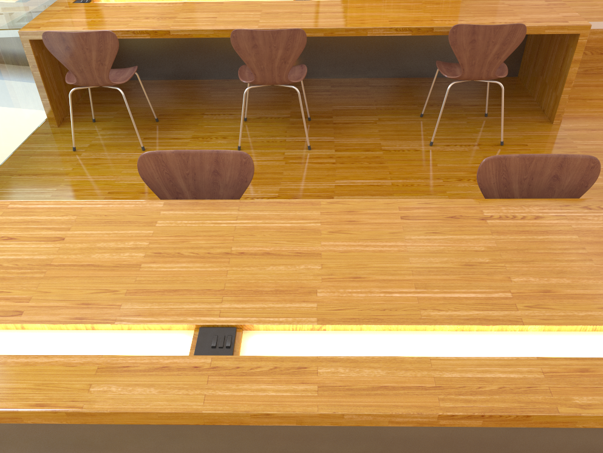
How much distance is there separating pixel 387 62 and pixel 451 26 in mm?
902

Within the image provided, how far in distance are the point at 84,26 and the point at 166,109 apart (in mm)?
709

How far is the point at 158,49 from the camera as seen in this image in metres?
3.81

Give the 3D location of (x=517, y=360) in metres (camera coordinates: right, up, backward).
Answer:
(0.48, -0.30, -1.21)

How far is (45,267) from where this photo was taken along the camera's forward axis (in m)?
1.47

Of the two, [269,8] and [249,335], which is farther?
[269,8]

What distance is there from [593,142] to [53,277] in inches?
117

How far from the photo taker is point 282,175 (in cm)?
292

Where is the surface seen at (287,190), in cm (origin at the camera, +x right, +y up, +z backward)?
(-7, 19, -281)

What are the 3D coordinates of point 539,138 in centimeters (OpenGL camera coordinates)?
(141, 52, -319)

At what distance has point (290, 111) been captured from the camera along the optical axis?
352cm

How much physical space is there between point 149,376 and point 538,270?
1021 mm

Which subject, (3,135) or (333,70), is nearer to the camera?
(3,135)

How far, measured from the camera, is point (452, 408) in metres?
1.12

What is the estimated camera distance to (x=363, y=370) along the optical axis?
1.20m

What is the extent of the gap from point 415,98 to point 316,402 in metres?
2.88

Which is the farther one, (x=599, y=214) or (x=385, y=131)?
(x=385, y=131)

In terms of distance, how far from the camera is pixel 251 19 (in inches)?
122

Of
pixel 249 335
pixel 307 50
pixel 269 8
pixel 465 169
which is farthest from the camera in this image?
pixel 307 50

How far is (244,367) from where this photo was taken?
1206 millimetres

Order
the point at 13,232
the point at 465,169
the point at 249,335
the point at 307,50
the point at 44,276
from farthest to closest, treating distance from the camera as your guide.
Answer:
the point at 307,50 > the point at 465,169 > the point at 13,232 > the point at 44,276 > the point at 249,335

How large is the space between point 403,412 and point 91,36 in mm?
2468

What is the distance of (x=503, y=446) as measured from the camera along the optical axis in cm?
120
